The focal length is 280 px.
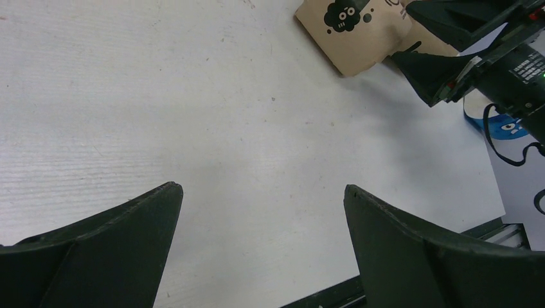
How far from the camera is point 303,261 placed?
0.301 meters

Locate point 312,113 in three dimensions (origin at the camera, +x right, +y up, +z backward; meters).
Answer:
(0.054, 0.057, -0.358)

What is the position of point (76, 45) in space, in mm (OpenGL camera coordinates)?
(-162, 93, -229)

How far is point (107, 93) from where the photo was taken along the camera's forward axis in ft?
0.767

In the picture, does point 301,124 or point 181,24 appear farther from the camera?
point 301,124

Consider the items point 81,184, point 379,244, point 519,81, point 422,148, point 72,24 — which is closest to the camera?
point 379,244

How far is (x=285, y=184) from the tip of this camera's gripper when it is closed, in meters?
0.163

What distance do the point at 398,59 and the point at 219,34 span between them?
0.772 feet

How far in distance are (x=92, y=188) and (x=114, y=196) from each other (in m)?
0.017

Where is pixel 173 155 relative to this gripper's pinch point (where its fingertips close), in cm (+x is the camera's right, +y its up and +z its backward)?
(-8.4, 1.9, -10.3)

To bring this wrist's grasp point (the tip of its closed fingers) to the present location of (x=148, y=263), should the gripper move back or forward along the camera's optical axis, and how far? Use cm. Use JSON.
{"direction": "back", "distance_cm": 3.9}

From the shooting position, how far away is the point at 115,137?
0.230 meters

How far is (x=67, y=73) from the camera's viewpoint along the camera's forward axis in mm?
222

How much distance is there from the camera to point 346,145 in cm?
37.8

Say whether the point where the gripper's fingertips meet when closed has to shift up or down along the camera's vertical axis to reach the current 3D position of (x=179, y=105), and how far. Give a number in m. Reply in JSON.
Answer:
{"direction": "up", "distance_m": 0.067}

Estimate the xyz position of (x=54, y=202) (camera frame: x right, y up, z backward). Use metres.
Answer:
(-0.157, -0.033, -0.199)

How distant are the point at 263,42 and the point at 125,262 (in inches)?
12.06

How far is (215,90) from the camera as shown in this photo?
0.953 ft

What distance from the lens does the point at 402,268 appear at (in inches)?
3.27

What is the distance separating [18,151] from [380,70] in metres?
0.473

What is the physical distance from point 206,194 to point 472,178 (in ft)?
1.815

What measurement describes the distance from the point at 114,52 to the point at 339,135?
0.899ft

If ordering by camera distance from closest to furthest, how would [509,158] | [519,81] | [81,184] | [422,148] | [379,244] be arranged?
1. [379,244]
2. [81,184]
3. [519,81]
4. [422,148]
5. [509,158]

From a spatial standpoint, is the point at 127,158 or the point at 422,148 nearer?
the point at 127,158

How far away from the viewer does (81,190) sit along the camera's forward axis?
21.0 centimetres

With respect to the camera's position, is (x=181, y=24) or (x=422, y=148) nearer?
(x=181, y=24)

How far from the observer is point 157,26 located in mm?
271
